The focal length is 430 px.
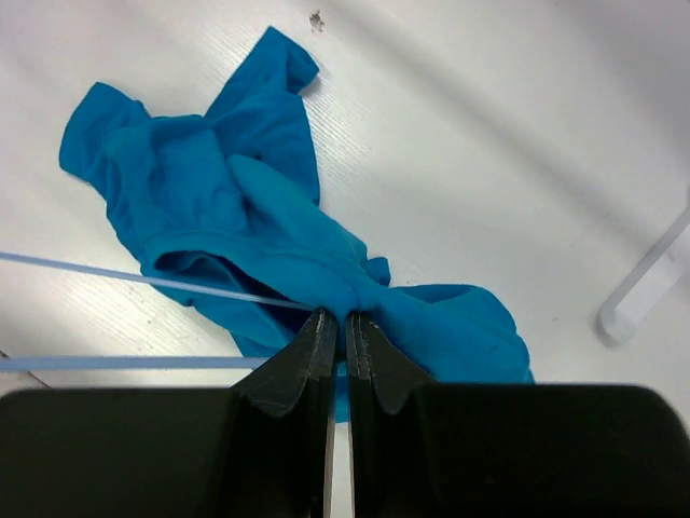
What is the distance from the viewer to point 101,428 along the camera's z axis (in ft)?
0.102

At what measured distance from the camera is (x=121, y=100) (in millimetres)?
393

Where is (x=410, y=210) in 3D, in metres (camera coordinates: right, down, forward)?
(0.068, -0.045, 0.419)

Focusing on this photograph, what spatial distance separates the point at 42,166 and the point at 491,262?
0.446 m

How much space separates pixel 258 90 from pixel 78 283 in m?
0.251

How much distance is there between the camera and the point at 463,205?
0.421m

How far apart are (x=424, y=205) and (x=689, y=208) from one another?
0.900 ft

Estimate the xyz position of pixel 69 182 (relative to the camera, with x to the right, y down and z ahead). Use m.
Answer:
(-0.262, -0.071, 0.405)

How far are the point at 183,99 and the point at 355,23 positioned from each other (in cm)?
18.5

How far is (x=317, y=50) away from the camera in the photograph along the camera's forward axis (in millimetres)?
416

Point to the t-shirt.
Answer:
[270,216]

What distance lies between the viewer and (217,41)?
0.412 meters

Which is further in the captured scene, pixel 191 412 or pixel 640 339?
pixel 640 339

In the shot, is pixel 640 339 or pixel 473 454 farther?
pixel 640 339

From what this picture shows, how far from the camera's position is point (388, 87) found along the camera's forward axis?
419mm

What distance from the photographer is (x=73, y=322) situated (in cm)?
40.4

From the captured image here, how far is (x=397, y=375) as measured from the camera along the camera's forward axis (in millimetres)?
84
